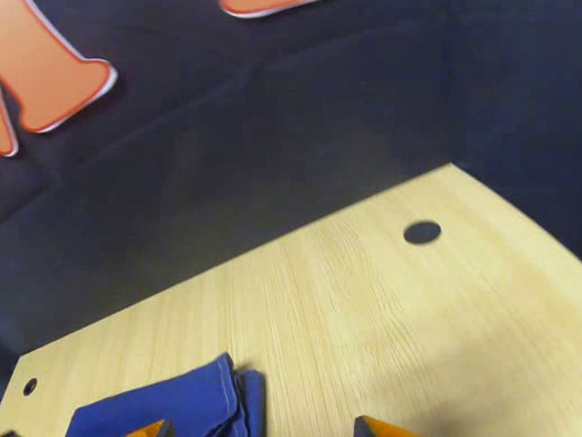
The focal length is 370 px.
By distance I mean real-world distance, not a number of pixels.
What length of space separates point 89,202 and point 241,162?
0.248m

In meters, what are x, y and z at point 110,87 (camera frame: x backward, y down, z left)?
(-0.403, -0.207, 0.228)

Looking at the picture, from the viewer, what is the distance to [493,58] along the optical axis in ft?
1.531

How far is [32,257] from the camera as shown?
53.0cm

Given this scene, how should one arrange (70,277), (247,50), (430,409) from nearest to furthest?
(430,409) → (247,50) → (70,277)

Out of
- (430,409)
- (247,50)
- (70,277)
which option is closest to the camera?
(430,409)

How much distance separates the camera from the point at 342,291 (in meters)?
0.465

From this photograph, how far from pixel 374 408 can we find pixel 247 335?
219 millimetres

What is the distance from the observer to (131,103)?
42.6 cm

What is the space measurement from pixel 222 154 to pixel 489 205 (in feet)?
1.321

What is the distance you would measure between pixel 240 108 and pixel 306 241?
0.262 meters

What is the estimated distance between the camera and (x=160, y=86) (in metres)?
0.423

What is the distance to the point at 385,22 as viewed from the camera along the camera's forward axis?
1.394 ft

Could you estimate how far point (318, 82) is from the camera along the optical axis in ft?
1.536

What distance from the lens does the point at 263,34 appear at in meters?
0.410

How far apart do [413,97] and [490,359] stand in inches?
16.58

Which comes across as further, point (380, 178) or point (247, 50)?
point (380, 178)

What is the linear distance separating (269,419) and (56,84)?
0.547 metres

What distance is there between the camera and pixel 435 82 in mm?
493

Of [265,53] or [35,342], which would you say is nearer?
[265,53]

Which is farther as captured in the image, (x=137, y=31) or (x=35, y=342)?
(x=35, y=342)

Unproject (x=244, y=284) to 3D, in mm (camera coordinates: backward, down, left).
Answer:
(-563, 119, 75)

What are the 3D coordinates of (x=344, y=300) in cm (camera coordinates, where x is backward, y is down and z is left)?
(-45.0, 11.8, -7.1)
